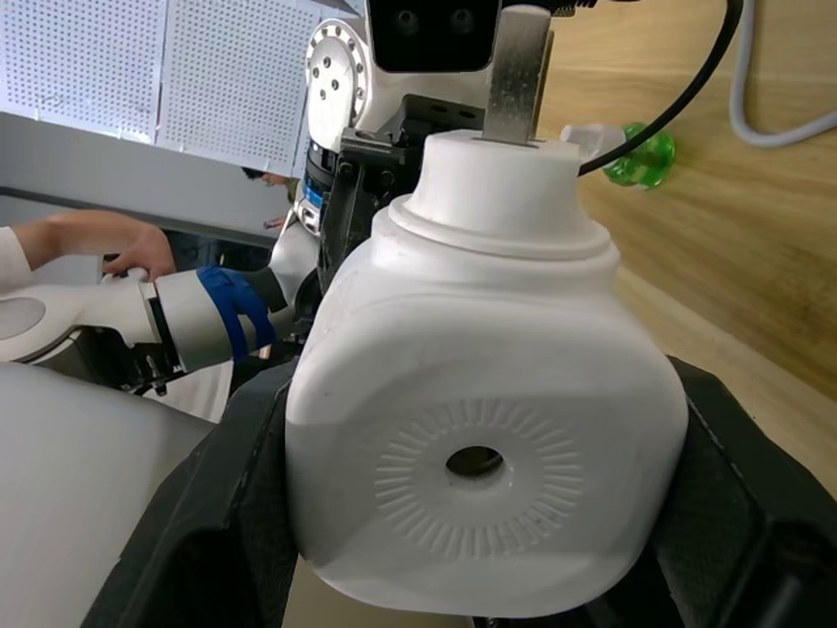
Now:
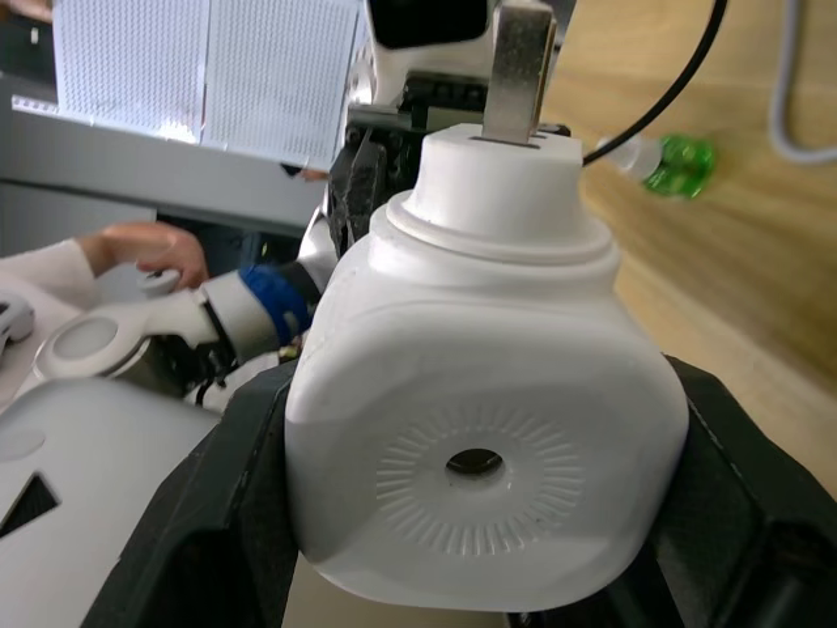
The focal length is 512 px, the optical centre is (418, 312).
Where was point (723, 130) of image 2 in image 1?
[684, 119]
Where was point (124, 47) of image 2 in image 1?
[75, 41]
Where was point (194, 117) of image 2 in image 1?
[149, 115]
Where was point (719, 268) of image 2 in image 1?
[682, 255]
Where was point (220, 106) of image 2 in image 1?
[177, 107]
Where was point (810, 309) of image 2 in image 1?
[772, 289]
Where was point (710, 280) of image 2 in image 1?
[673, 267]
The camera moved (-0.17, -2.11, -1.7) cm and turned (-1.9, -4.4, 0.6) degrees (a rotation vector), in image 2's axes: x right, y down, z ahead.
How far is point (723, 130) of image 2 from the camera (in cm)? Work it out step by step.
In image 1: (684, 119)
Lens distortion: small
Corrected for the turn = (684, 119) rotated by (1.9, 4.4, -0.6) degrees = (738, 87)
Parallax in y = 87 - 130 = -43 px
Pixels from centre = 87 - 312 = -225 px
Depth = (focal length * move down - pixels from centre * move ahead) / parallax = (512 * (-2.11) - (-225) * (-1.7)) / (-43) = (-1080.32 - 382.5) / (-43) = -1462.82 / (-43) = 34.0 cm
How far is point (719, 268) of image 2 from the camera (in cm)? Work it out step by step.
In image 1: (682, 255)
Lens distortion: small
Corrected for the turn = (682, 255) rotated by (1.9, 4.4, -0.6) degrees = (735, 232)
Parallax in y = 232 - 268 = -36 px
Pixels from centre = 232 - 312 = -80 px
Depth = (focal length * move down - pixels from centre * move ahead) / parallax = (512 * (-2.11) - (-80) * (-1.7)) / (-36) = (-1080.32 - 136) / (-36) = -1216.32 / (-36) = 33.8 cm
